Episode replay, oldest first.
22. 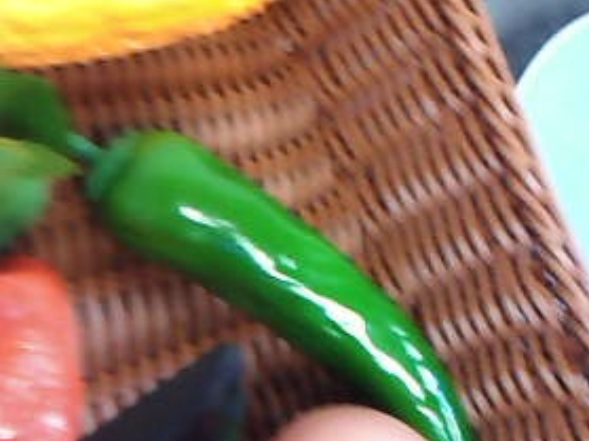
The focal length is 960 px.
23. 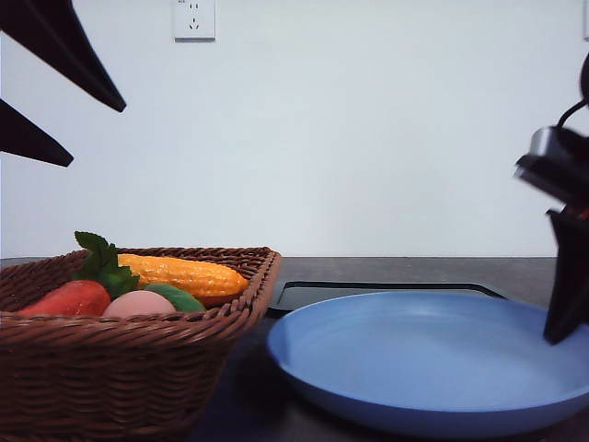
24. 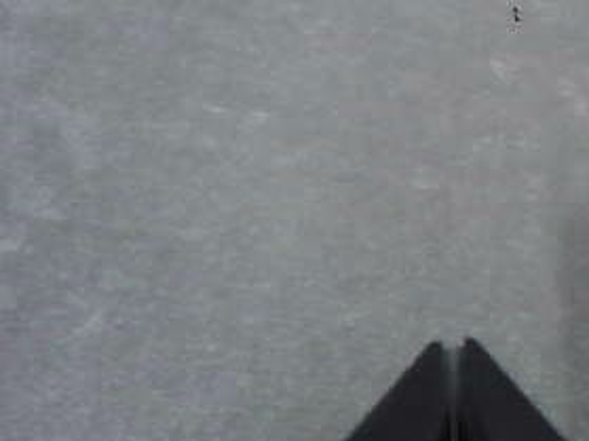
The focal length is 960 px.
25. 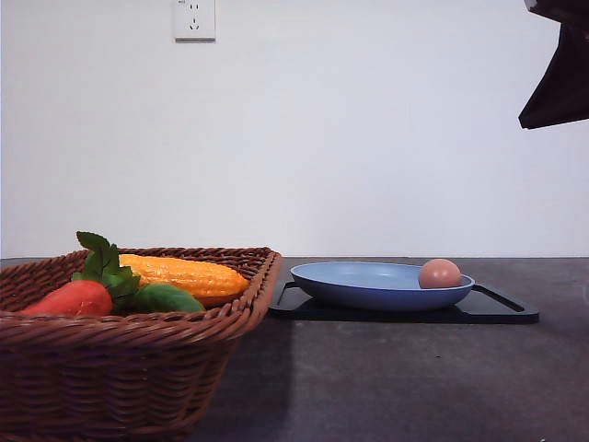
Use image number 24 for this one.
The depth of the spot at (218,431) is 27 cm.
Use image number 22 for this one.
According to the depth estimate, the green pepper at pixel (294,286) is 25 cm from the camera.
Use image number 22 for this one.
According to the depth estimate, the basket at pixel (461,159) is 27 cm from the camera.
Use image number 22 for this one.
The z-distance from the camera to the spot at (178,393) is 12 cm.
